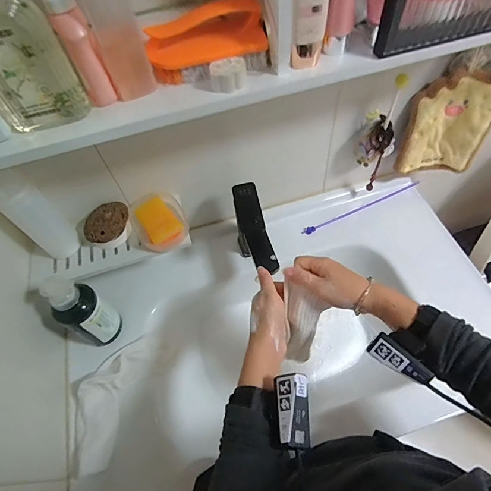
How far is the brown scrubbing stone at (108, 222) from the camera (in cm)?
59.2
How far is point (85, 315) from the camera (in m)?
0.544
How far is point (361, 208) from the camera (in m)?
0.744
